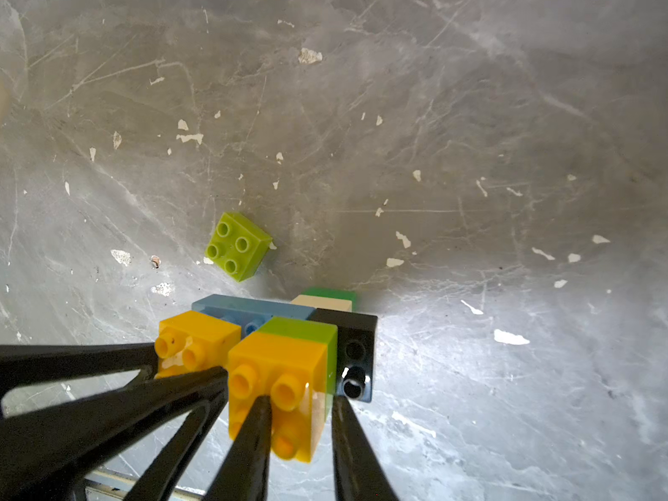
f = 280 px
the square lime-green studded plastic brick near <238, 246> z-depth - 7.0 in
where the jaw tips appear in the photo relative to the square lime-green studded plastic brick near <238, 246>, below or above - below
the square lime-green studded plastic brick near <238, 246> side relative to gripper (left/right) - left
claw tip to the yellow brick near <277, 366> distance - 0.7 in
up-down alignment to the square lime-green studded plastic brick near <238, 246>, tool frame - 0.4 in up
